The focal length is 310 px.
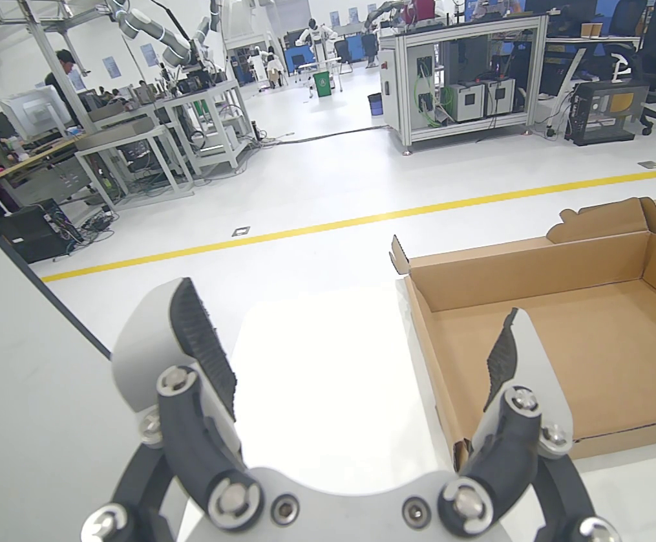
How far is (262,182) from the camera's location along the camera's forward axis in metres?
3.13

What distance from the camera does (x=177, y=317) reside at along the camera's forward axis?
0.10m

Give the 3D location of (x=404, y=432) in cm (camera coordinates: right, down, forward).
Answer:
(7.6, 16.1, 29.1)

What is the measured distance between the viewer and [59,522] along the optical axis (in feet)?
1.19

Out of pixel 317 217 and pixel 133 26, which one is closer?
pixel 317 217

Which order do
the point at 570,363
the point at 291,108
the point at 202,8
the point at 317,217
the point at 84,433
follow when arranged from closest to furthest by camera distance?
the point at 570,363
the point at 84,433
the point at 317,217
the point at 202,8
the point at 291,108

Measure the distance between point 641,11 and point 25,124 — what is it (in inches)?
250.94

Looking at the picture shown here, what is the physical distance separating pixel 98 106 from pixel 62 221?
5.496ft

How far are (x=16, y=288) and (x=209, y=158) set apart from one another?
3.50 metres

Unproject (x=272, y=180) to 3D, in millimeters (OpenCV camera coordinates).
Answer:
(-536, -871, 3098)

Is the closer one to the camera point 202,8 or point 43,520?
point 43,520

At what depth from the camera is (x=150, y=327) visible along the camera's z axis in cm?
9.0

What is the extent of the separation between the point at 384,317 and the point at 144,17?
11.666 feet

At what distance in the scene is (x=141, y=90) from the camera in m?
3.58

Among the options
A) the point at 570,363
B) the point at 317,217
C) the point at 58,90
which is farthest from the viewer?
the point at 58,90

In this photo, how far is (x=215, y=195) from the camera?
3.11 metres

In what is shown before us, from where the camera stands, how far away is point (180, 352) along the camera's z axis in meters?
0.09

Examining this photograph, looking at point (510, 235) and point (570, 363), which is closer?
point (570, 363)

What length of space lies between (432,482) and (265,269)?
1.88 metres

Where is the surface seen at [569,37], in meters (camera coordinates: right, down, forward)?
(1.894, -1.863, 2.281)

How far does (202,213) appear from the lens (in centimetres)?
284.0

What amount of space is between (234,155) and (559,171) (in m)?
3.08

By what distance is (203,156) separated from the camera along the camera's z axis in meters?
3.61
